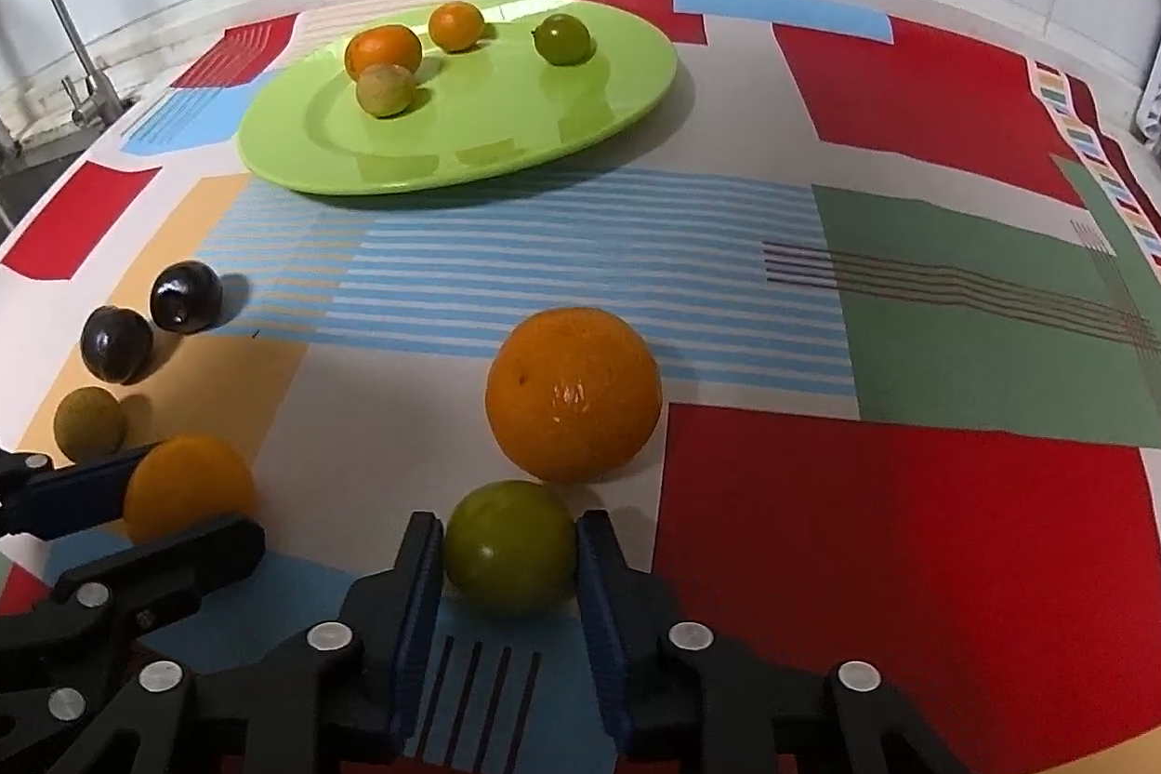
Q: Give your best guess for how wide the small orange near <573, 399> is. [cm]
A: 3.8
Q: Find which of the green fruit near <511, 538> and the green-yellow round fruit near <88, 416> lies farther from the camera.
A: green-yellow round fruit
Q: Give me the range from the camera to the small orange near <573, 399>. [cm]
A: 11.5
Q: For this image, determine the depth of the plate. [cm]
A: 24.7
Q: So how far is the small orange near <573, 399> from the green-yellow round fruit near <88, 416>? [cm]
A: 15.3
